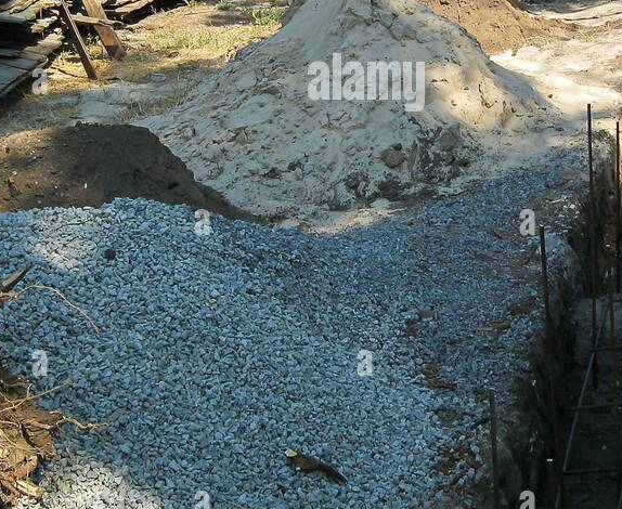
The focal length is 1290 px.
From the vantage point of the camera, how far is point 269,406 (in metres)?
5.66

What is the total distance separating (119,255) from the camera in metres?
6.50

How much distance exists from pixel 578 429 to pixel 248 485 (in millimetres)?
2236

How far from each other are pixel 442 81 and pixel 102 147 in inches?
114

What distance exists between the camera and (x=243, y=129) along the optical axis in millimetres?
9595

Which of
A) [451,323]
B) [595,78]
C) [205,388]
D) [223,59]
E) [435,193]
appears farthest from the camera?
[223,59]

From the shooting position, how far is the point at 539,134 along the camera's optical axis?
957cm

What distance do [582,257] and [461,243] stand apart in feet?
2.86

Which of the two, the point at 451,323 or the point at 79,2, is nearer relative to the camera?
the point at 451,323

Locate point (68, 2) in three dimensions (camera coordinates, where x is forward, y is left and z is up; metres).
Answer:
(13.75, 2.59, 2.69)

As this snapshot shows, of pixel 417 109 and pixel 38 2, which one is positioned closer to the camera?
pixel 417 109

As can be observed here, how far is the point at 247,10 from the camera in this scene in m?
15.6

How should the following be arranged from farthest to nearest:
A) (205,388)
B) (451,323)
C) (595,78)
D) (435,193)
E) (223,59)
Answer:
(223,59), (595,78), (435,193), (451,323), (205,388)

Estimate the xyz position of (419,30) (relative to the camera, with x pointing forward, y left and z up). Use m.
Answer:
(9.89, -0.84, 1.73)

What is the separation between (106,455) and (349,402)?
45.1 inches

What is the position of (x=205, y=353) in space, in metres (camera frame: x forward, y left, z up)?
(5.91, 0.47, -0.44)

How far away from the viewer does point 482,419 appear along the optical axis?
5.75m

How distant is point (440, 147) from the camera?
9.03 meters

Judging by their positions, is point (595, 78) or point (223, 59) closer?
point (595, 78)

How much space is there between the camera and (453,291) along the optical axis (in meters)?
7.07

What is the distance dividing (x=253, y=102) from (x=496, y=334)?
3.86 m

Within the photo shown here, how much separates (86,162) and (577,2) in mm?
8036

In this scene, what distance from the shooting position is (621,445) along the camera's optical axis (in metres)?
6.30
